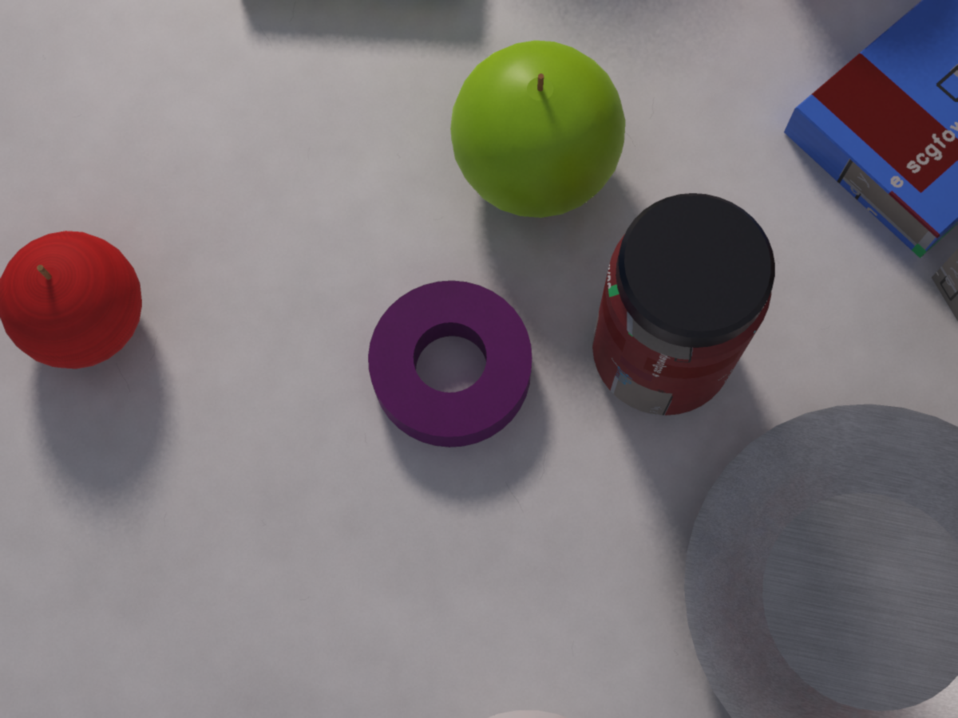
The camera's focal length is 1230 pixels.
[request] From this vantage point, how far off is the spot at (x=283, y=32)? Measure in cm. Number only.
[reply] 60.7
[request] distance between the jar seen at (x=682, y=302) and the spot at (x=283, y=32)? Measure in cm. Number only.
[reply] 27.2
[request] How far into the scene is the jar seen at (x=682, y=302), counting from the camera? Measure in cm. Number only.
[reply] 44.8
[request] Find the depth of the spot at (x=587, y=439). Measure in cm. Number only.
[reply] 54.2
[request] In this picture, how far from the camera is the spot at (x=926, y=132)? Measure in cm. Number only.
[reply] 55.8
[request] Tell me the distance from the camera to the spot at (x=400, y=23). Measure in cm. Number only.
[reply] 60.8
